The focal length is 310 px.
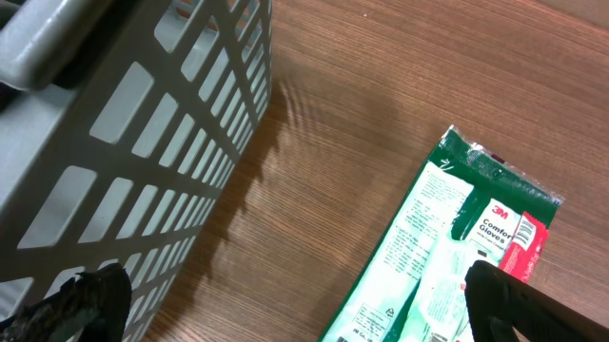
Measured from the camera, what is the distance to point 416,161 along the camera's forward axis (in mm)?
335

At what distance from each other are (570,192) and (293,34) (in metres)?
0.35

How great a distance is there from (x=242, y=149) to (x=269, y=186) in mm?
49

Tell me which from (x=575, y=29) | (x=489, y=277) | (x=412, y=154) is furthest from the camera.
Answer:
(x=575, y=29)

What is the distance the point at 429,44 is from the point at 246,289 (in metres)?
0.34

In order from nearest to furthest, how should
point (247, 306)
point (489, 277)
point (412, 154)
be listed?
point (489, 277) → point (247, 306) → point (412, 154)

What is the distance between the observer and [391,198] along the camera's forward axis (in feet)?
1.07

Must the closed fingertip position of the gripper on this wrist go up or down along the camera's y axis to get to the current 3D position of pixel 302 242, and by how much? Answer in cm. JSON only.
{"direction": "down", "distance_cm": 4.0}

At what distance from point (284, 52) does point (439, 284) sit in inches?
11.60

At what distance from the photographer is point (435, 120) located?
344mm

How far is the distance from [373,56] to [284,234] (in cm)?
22.6

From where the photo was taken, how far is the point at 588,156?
33.3 cm

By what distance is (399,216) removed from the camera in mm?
312

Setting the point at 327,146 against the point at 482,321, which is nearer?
the point at 482,321

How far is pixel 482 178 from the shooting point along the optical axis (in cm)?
32.1

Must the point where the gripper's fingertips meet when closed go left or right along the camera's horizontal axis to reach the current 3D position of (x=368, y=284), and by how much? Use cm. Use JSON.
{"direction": "right", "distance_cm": 6.1}

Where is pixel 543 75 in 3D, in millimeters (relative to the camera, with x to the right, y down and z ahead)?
(274, -111, 352)

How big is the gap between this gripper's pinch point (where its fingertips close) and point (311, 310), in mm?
238

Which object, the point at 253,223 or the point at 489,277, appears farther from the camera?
the point at 253,223

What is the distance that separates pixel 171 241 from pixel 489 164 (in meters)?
0.32

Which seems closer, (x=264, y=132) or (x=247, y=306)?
(x=247, y=306)

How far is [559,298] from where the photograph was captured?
12.05 inches

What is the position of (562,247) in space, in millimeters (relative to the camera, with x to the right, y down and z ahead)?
(265, 78, 315)

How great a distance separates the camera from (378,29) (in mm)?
365

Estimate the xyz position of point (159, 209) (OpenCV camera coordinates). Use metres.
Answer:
(-0.093, 0.024, 0.194)

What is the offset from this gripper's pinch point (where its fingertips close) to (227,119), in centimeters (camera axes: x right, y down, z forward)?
(-6.0, -7.5, 14.5)

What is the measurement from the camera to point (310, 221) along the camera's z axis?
324mm
